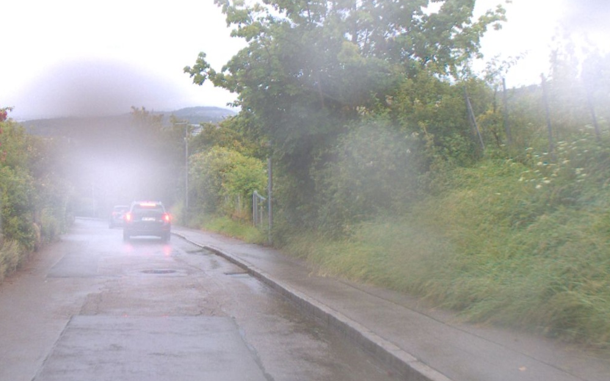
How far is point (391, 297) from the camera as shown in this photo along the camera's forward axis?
1321cm

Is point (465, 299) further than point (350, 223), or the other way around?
point (350, 223)

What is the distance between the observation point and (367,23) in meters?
22.2

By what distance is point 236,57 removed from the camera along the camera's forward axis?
22.5 meters

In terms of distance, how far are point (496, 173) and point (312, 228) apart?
7285 mm

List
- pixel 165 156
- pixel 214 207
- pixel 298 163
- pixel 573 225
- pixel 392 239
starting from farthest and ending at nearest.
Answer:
pixel 165 156 → pixel 214 207 → pixel 298 163 → pixel 392 239 → pixel 573 225

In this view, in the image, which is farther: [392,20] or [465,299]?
[392,20]

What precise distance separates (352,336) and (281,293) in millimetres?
4860

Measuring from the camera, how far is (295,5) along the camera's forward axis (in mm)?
23581

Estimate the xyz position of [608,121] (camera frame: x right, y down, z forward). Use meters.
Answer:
(4.77, -1.04, 15.98)

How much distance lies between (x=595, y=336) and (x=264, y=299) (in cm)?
678

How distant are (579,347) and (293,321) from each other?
4721 millimetres

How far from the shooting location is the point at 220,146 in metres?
55.3

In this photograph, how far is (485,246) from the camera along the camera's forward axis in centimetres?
1322

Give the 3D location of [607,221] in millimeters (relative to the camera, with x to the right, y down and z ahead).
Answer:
(3218, 321, 10797)

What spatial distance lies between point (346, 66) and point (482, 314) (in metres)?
11.6

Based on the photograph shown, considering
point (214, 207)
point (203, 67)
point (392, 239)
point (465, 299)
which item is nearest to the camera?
point (465, 299)

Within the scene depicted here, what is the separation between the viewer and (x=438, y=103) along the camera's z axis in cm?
2018

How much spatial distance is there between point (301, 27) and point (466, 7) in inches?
147

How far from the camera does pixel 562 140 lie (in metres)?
15.8

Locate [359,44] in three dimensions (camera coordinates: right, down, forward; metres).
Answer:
(1.25, -3.18, 22.69)

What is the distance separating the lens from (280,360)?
919 cm

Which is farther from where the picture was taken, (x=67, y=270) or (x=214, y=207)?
(x=214, y=207)
